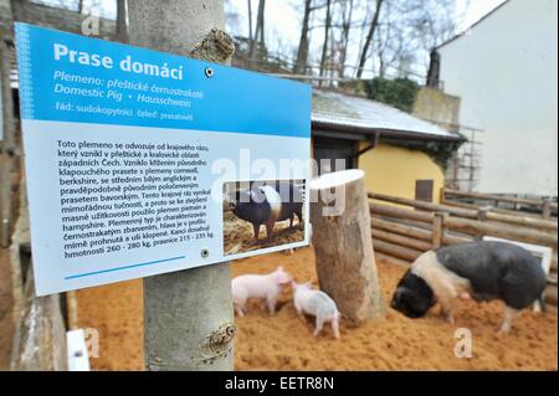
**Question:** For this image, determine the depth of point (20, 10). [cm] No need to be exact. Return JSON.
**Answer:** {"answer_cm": 180}

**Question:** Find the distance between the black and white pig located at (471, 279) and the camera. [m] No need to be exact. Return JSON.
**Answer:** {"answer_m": 3.55}

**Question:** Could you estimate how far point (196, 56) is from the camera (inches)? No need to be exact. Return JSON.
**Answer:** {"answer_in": 52}

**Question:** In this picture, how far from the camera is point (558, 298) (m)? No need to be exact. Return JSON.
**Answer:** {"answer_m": 4.10}

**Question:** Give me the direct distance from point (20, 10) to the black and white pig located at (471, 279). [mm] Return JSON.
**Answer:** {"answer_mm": 3918}

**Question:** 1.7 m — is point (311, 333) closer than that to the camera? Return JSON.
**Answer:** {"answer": false}

